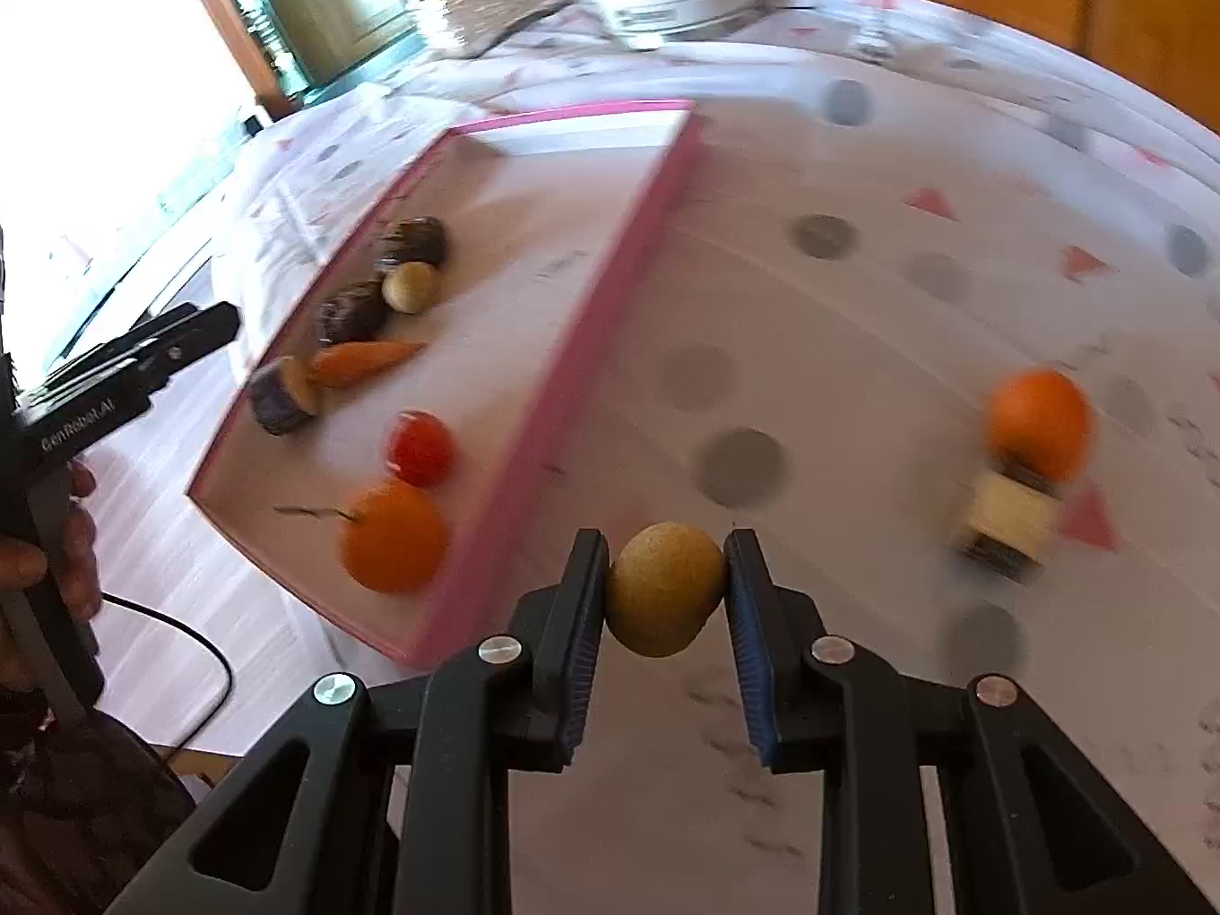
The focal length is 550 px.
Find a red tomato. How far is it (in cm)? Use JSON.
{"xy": [419, 445], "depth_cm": 19.0}
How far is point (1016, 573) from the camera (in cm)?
13.2
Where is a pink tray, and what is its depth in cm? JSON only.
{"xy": [553, 202], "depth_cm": 28.9}
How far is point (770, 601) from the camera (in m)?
0.090
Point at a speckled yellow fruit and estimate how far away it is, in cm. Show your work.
Location: (668, 575)
Endpoints: (617, 556), (706, 619)
Span in the image = √((706 - 617)² + (619 - 556)²) = 109 px
Real span ≈ 2.2 cm
Distance from the camera = focal length · real span / span in the image = 550 · 2.2 / 109 = 11.1 cm
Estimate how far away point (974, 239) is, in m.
0.221
